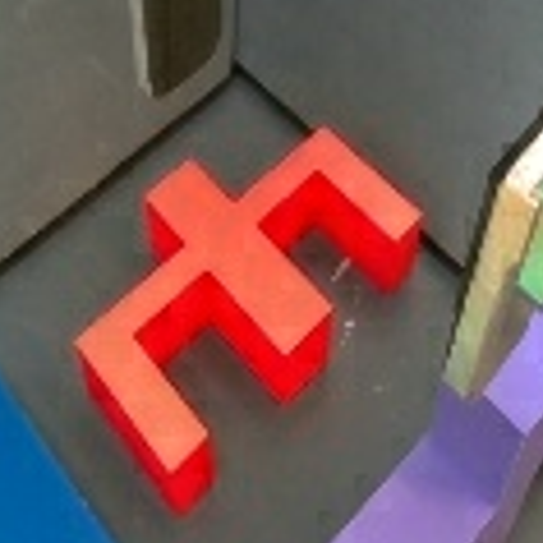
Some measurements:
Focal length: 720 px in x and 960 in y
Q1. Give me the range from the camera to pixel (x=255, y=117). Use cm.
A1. 42.9

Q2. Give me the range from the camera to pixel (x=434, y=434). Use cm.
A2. 24.3

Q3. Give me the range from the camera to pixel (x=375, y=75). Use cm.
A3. 39.7

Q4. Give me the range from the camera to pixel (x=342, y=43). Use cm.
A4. 40.7

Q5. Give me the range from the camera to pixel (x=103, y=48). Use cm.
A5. 39.3

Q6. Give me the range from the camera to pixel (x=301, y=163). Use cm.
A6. 36.8

